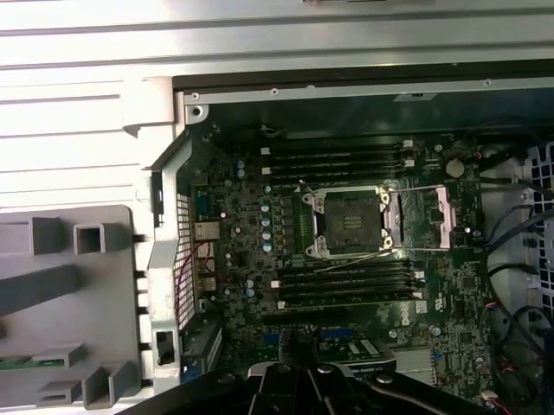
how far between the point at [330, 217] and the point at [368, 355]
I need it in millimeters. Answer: Approximately 138 millimeters
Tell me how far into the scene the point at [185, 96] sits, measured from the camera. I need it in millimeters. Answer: Approximately 215 millimeters
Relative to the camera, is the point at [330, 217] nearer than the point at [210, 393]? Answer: No
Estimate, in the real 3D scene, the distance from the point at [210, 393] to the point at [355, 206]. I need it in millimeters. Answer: Approximately 299 millimeters
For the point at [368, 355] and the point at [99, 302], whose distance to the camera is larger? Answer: The point at [99, 302]
